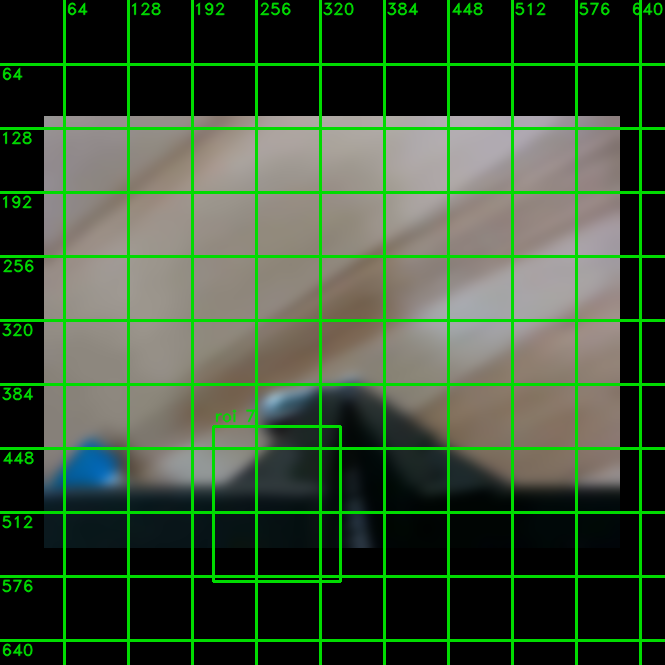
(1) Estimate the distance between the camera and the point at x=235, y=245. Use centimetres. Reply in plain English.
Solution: Its depth is about 10.8 cm.
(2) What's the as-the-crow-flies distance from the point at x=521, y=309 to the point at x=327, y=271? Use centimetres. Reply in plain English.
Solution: approx 5.3 cm
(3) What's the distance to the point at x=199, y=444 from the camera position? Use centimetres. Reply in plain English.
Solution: Close to 11.5 cm.
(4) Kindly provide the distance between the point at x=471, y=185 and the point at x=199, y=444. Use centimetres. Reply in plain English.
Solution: Approximately 10.6 cm.
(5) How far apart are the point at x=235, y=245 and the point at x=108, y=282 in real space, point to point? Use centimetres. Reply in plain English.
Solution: Best guess: 4.0 cm.
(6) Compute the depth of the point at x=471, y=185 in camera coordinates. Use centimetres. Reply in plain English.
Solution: Roughly 10.5 cm from the viewpoint.
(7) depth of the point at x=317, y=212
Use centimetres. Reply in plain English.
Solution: 10.7 cm.
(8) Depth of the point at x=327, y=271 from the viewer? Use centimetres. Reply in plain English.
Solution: The point at x=327, y=271 sits about 10.8 cm away.
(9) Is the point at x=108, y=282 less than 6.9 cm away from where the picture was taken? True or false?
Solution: False.
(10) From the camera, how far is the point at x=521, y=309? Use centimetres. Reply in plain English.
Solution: Somewhere near 10.8 cm.
